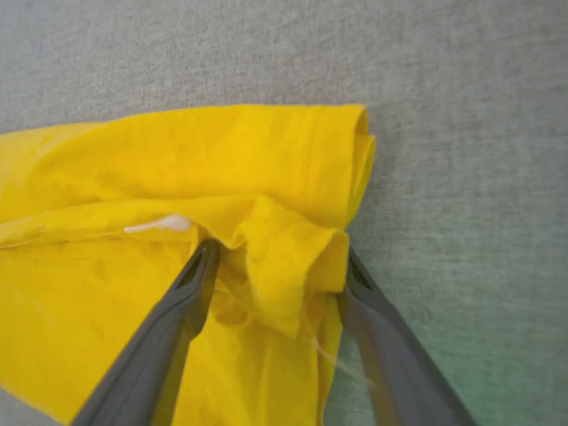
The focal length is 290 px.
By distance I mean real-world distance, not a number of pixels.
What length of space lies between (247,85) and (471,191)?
89 millimetres

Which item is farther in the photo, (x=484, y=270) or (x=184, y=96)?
(x=184, y=96)

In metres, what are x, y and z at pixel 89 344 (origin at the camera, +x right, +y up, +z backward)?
(-0.100, -0.068, -0.141)

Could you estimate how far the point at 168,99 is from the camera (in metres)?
0.138

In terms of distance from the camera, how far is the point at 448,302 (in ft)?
0.272

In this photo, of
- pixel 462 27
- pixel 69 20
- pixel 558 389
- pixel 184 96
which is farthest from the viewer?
pixel 69 20

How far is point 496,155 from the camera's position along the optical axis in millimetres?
83

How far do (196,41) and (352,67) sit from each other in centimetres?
7.6

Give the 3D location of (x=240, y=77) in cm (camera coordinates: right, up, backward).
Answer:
(-1.8, 5.5, -12.2)

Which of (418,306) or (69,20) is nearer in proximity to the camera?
(418,306)

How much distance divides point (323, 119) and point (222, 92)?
0.171ft

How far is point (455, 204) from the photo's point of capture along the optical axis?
86mm

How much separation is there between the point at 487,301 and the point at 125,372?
93mm

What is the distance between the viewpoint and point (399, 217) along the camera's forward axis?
3.58 inches

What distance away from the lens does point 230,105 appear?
0.122m

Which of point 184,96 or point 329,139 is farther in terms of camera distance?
point 184,96

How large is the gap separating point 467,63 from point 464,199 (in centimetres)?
4.1

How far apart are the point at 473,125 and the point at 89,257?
17.5 centimetres

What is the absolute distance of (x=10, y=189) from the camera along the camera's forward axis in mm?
171

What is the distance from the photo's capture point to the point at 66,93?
0.180 meters

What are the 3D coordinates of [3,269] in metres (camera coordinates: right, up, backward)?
(-0.181, -0.036, -0.176)

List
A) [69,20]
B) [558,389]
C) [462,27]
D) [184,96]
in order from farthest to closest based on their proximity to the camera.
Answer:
[69,20] → [184,96] → [462,27] → [558,389]

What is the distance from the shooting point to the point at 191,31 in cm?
13.8
